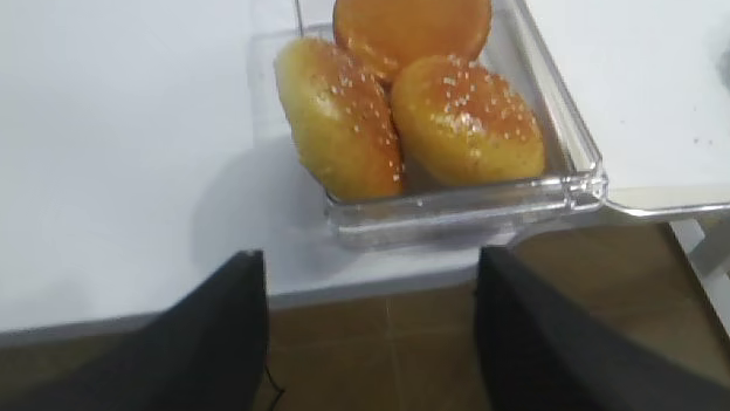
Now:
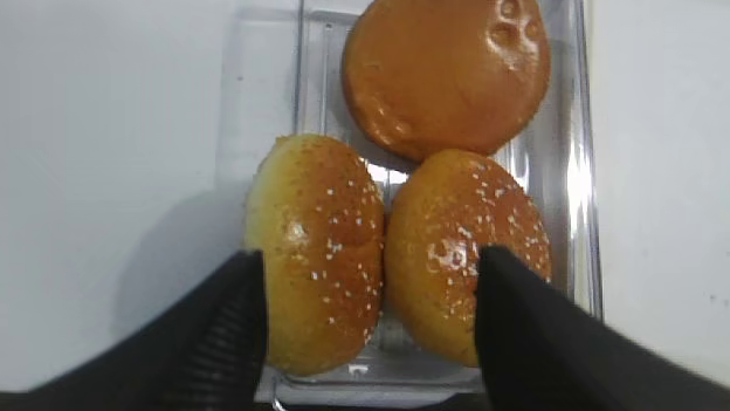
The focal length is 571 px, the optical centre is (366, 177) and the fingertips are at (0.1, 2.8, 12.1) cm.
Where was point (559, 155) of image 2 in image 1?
[524, 68]
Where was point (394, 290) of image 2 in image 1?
[406, 133]
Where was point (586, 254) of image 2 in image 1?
[568, 116]
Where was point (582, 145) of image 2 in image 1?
[540, 56]
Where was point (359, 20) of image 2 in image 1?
out of view
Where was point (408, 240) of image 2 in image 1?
[407, 95]
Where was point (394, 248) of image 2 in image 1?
[399, 105]
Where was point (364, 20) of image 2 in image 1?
out of view
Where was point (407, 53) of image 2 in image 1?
[379, 1]
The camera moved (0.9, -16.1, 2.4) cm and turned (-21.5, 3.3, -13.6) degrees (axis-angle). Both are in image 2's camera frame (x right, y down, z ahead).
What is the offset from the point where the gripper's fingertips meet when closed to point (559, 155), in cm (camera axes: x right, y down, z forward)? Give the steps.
Match in image 1: (524, 68)
Lens distortion: small
With the camera's turn undone = (524, 68) rotated by (21.5, -3.3, 13.6) degrees = (560, -132)
Shift in y = -132 − 155 = -287 px
Pixels from centre = -132 − 177 = -309 px
Depth = (focal length × move down − pixels from centre × move ahead) ÷ shift = (571 × (-16.1) − (-309) × 2.4) ÷ (-287) = (-9193.1 − (-741.6)) ÷ (-287) = -8451.5 ÷ (-287) = 29.4 cm
Right of the camera = (x − centre x) × depth ÷ focal length = (559 − 366) × 29.4 ÷ 571 = 9.9 cm
Down from the camera = (y − centre y) × depth ÷ focal length = (155 − 177) × 29.4 ÷ 571 = -1.1 cm
Offset = (right, down, depth) − fingertips = (9.9, -1.1, 29.4) − (0.1, 2.8, 12.1) = (9.8, -3.9, 17.3) cm
Between the fingers? no
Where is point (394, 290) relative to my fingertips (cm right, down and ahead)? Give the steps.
Match in image 1: (406, 133)
Lens distortion: small
With the camera's turn undone = (406, 133) rotated by (21.5, -3.3, 13.6) degrees = (413, -89)
Shift in y = -89 − 290 = -379 px
Pixels from centre = -89 − 177 = -266 px
Depth = (focal length × move down − pixels from centre × move ahead) ÷ shift = (571 × (-16.1) − (-266) × 2.4) ÷ (-379) = (-9193.1 − (-638.4)) ÷ (-379) = -8554.7 ÷ (-379) = 22.6 cm
Right of the camera = (x − centre x) × depth ÷ focal length = (394 − 366) × 22.6 ÷ 571 = 1.1 cm
Down from the camera = (y − centre y) × depth ÷ focal length = (290 − 177) × 22.6 ÷ 571 = 4.5 cm
Offset = (right, down, depth) − fingertips = (1.1, 4.5, 22.6) − (0.1, 2.8, 12.1) = (1.0, 1.7, 10.5) cm
Between the fingers? no
